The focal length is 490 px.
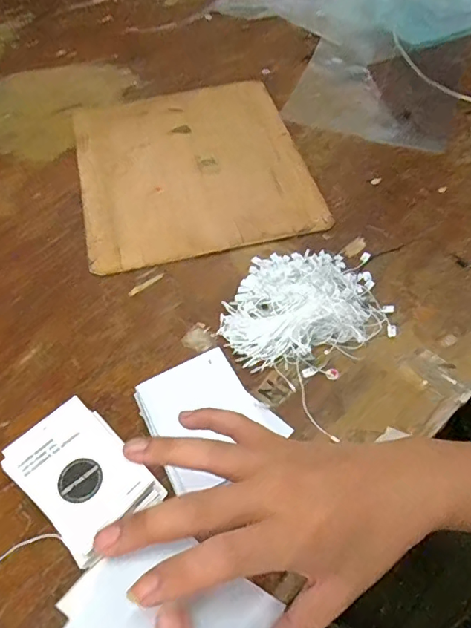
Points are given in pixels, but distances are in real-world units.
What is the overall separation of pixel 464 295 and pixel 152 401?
0.289 metres

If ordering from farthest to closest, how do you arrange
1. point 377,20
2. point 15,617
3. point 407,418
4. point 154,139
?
point 377,20 > point 154,139 > point 407,418 > point 15,617

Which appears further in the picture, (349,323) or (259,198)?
(259,198)

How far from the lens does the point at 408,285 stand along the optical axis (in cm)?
45.0

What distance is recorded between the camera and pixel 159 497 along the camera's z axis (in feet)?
1.101

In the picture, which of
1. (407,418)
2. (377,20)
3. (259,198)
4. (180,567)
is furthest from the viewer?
(377,20)

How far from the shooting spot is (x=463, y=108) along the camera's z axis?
615 mm

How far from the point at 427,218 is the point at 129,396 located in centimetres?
34.6

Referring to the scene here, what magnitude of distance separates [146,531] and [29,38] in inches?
31.06

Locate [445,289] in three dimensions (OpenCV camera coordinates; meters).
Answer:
(0.191, -0.022, 0.448)

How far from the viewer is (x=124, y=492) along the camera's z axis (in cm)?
32.5

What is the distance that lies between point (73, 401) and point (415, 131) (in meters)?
0.495

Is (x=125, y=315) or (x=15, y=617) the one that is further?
(x=125, y=315)

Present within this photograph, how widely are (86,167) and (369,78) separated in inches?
15.37

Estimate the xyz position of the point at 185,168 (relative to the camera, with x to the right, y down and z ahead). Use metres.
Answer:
(-0.057, -0.165, 0.558)

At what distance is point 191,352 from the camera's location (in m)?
0.420

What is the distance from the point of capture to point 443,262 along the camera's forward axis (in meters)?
0.469

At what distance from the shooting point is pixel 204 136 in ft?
1.939

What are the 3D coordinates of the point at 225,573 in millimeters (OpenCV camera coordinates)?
(-4, 112, 213)

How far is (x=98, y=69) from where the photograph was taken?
0.706 metres

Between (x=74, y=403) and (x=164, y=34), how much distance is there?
61.5 centimetres

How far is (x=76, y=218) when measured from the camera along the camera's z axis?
51.4 centimetres

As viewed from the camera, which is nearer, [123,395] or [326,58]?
[123,395]
